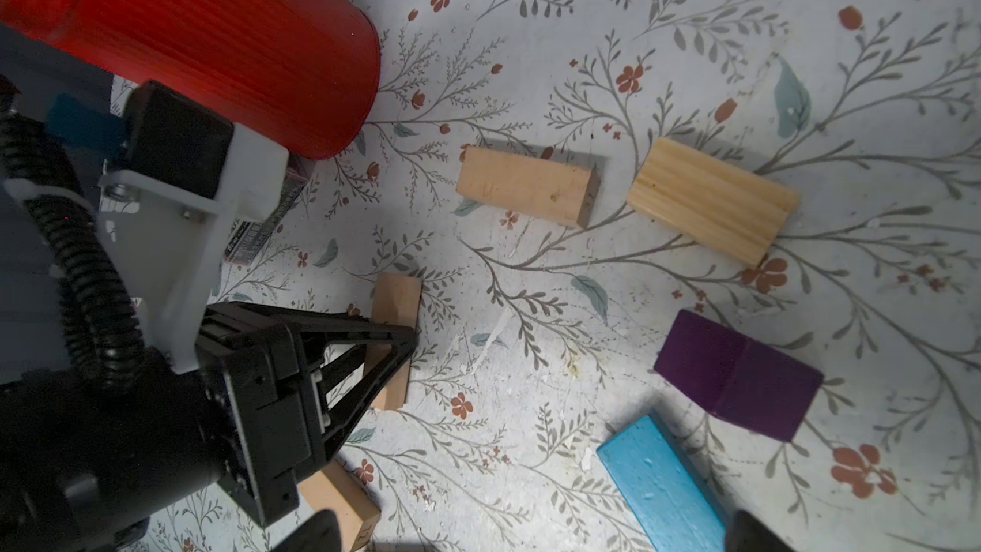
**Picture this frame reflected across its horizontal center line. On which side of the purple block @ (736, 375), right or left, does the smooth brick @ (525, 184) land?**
left

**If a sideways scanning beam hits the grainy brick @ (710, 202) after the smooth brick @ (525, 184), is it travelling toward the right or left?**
right

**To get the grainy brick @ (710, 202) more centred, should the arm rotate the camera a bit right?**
yes

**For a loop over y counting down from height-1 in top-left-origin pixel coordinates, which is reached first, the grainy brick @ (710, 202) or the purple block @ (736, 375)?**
the purple block

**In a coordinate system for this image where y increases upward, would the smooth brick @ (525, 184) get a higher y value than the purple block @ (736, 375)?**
yes

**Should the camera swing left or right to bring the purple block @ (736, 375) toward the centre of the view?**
right

